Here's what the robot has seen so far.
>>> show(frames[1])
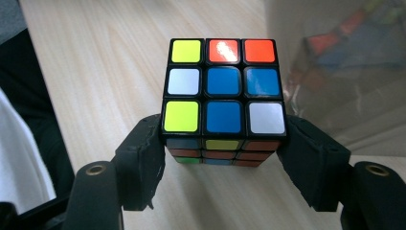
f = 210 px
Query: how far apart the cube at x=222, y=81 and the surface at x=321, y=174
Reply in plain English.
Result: About 50 millimeters.
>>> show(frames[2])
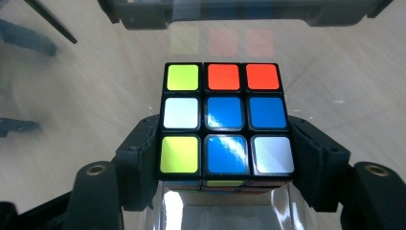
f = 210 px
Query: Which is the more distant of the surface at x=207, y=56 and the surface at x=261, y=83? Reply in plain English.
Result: The surface at x=207, y=56, I'd say.
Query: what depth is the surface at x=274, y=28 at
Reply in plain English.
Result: 196 millimeters.
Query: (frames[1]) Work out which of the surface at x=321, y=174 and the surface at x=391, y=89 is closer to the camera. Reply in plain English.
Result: The surface at x=321, y=174 is the nearer one.
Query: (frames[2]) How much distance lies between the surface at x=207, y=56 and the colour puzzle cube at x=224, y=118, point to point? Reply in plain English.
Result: Roughly 115 millimeters in a straight line.
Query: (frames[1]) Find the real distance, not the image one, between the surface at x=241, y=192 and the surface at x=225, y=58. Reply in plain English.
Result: Somewhere around 84 millimeters.
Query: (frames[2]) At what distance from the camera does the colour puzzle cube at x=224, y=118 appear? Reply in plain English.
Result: About 91 millimeters from the camera.
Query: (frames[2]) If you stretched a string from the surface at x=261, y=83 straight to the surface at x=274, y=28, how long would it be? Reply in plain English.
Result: Roughly 126 millimeters.
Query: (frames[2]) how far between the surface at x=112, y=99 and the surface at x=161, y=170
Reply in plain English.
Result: Estimated: 128 millimeters.
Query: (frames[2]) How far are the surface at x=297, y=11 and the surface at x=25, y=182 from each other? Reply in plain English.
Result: Straight line: 228 millimeters.
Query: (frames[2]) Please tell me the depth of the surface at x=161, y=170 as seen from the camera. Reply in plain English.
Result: I'd say 82 millimeters.
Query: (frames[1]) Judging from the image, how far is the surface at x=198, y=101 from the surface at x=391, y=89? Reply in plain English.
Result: approx 162 millimeters
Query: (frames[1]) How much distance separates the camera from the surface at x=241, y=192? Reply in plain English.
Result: The depth is 131 millimeters.
